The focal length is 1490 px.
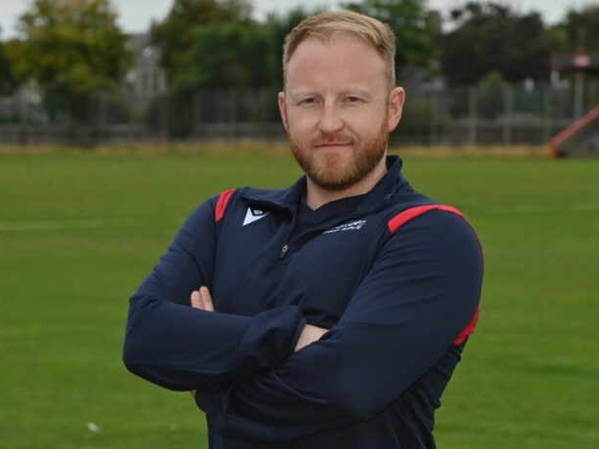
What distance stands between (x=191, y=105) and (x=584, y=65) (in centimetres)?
2166

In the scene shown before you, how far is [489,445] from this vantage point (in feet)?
26.4

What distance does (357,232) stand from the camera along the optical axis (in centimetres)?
372

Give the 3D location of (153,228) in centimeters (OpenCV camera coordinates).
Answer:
(-230, 6, 2344)

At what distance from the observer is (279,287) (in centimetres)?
371

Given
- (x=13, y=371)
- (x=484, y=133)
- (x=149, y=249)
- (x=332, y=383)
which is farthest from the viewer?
(x=484, y=133)

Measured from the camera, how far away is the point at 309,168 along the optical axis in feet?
12.3

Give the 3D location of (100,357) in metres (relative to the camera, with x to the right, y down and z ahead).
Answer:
(-1.45, 0.98, 10.91)

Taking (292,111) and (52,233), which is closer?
(292,111)

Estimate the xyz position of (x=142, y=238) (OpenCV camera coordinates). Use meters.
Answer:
(-2.28, 0.20, 21.72)

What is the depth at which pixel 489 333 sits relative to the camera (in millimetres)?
12072

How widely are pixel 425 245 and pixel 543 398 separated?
19.5ft

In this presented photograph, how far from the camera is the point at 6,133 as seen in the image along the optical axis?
261ft

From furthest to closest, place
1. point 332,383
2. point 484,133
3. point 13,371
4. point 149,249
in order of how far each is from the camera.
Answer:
point 484,133
point 149,249
point 13,371
point 332,383

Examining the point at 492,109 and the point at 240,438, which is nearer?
the point at 240,438

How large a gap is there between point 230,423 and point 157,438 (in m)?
4.75

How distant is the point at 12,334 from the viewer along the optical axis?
1211 centimetres

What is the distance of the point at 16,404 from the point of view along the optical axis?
9206 mm

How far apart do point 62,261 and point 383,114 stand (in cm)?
1497

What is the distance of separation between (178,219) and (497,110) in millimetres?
46237

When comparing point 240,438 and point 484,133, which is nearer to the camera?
point 240,438

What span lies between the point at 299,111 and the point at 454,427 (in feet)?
16.6

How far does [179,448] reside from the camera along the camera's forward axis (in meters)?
8.07
